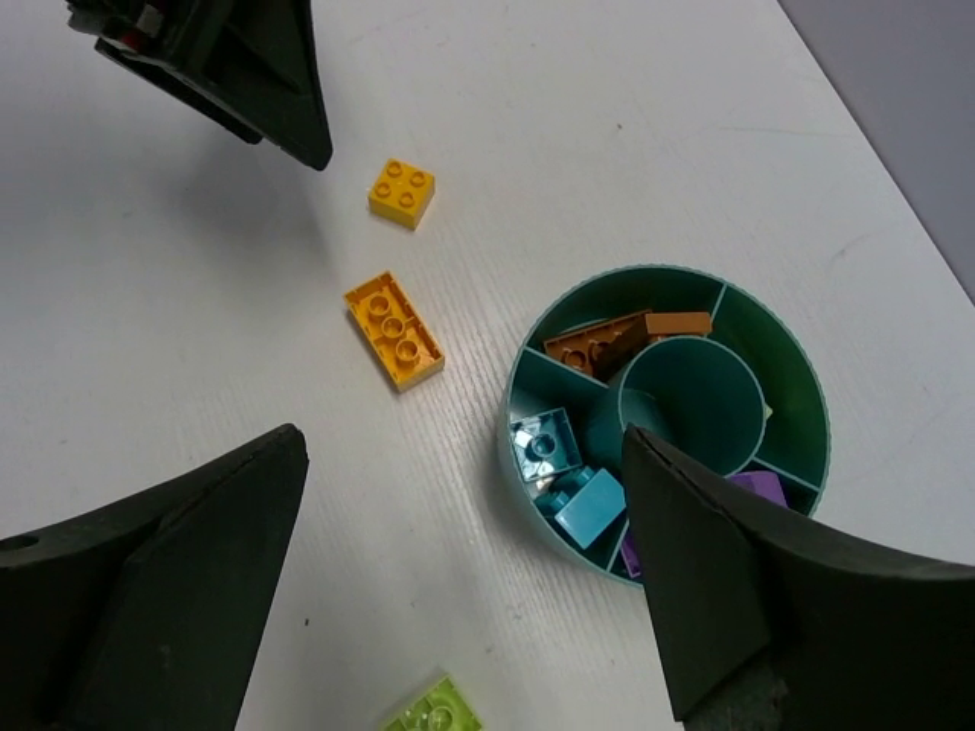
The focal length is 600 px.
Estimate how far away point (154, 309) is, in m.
0.360
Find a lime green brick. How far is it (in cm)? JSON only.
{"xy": [442, 708], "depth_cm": 29.7}
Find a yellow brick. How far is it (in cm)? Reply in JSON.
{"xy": [407, 351], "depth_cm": 35.3}
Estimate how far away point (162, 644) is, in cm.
8.4
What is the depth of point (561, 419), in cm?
30.9
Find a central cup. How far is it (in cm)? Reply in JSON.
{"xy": [686, 389], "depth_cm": 29.7}
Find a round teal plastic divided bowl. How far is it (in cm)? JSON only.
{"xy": [733, 395], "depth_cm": 26.2}
